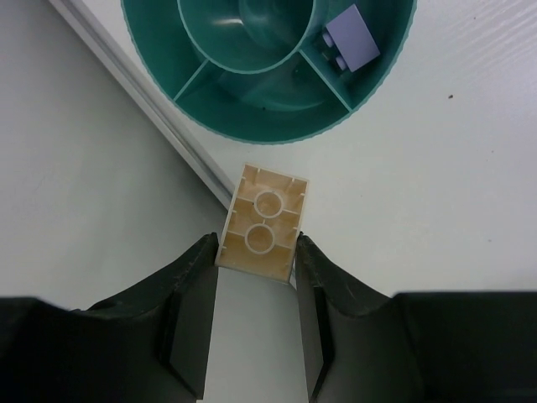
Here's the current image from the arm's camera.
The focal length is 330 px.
Would swinging the camera right bring the pale blue plastic brick at (x=352, y=38) closer to the middle of the image?
a) no
b) yes
Answer: b) yes
In a mirror-image copy of this photo, is the small tan plastic brick at (x=262, y=220) to the right or left of the pale blue plastic brick at (x=352, y=38)?
a) right
b) left
Answer: a) right
